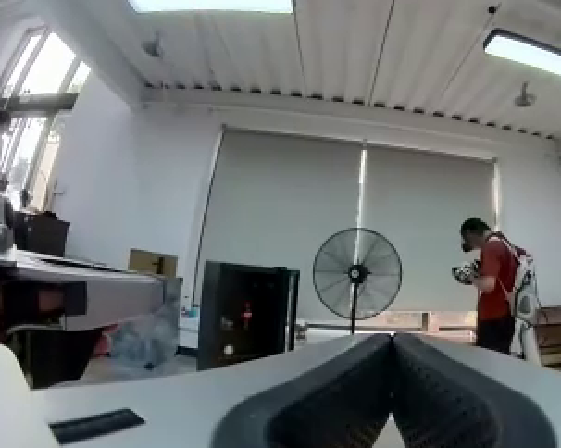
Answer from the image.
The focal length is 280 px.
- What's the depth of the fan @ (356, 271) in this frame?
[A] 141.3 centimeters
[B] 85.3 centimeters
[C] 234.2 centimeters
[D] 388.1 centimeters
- C
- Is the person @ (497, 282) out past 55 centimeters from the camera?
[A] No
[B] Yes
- B
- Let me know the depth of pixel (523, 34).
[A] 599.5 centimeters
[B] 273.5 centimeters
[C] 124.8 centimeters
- C
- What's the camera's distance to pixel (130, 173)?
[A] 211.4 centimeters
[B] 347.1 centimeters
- B
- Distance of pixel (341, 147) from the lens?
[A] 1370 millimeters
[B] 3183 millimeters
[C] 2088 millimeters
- B
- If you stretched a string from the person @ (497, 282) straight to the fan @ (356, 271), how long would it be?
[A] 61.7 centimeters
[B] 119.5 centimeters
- B
